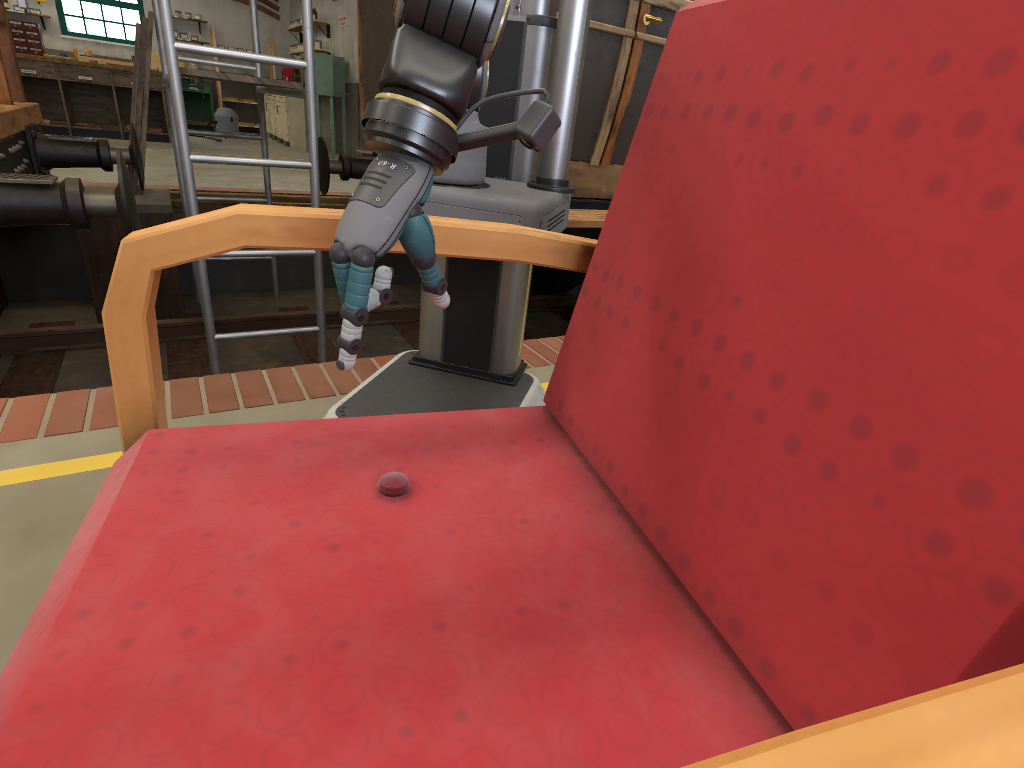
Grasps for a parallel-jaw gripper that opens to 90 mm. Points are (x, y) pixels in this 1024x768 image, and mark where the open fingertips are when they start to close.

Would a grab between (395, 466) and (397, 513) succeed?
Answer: Yes

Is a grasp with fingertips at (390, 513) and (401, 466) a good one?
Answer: Yes

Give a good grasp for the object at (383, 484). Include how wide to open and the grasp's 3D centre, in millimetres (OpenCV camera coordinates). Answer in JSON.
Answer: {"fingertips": [[351, 488], [433, 488]], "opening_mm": 69, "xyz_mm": [-102, 89, 465]}

